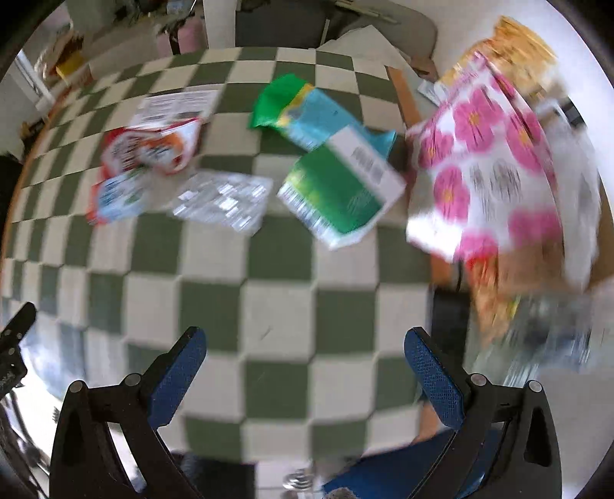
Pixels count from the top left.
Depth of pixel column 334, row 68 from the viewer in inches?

13.3

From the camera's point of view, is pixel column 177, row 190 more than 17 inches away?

Nope

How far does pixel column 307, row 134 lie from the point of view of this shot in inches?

10.3

